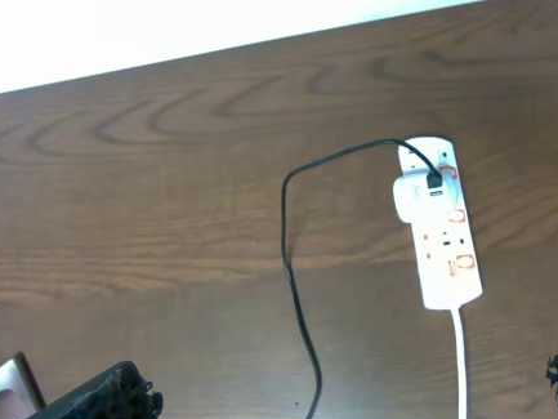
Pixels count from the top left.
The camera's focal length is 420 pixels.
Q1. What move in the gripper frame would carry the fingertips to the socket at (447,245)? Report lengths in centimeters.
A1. 12.1 centimetres to the right, then 14.1 centimetres down, then 35.3 centimetres forward

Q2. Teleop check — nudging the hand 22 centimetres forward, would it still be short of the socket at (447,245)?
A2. Yep

